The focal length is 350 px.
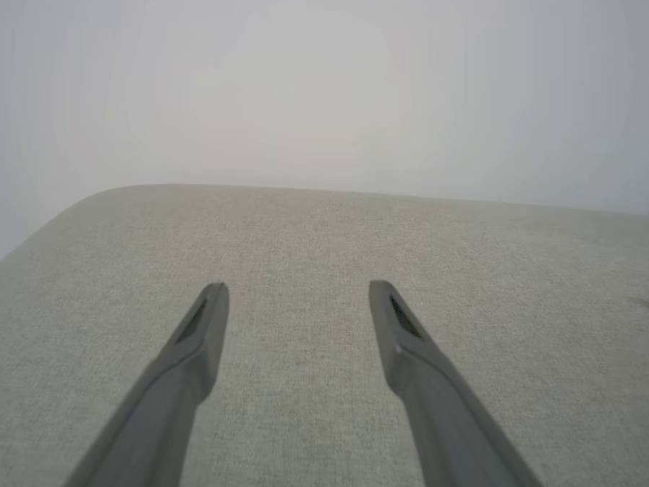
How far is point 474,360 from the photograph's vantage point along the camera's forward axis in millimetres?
237

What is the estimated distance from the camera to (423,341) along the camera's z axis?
81 millimetres

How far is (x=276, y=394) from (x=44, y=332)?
17.8 centimetres

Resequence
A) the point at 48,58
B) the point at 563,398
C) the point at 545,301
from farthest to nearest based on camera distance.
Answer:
1. the point at 48,58
2. the point at 545,301
3. the point at 563,398

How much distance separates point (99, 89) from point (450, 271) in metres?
0.624

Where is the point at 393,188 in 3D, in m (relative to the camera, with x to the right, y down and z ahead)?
(0.130, -0.103, 0.677)

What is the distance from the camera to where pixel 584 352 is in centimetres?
24.9

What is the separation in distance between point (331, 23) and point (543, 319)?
1.638 feet

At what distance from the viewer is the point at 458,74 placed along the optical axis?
58.3cm

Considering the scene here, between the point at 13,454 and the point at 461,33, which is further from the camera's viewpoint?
the point at 461,33

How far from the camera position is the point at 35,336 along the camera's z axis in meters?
0.236

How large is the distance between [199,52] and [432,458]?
2.093 ft

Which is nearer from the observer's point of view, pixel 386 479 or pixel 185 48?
pixel 386 479

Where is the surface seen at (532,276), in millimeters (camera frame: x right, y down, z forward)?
(183, 29, 318)

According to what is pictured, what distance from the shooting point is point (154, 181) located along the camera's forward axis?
2.170 feet

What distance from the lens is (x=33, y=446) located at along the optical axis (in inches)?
6.86

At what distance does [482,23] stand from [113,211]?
1.921 ft

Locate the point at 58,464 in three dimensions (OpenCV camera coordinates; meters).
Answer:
(-0.139, 0.115, 0.168)

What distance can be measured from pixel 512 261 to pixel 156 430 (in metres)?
0.345

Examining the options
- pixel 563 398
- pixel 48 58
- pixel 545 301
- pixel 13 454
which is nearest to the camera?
pixel 13 454

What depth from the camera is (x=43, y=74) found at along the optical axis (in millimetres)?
563

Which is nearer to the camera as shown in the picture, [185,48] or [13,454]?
[13,454]

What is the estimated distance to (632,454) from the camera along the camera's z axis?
0.634 ft
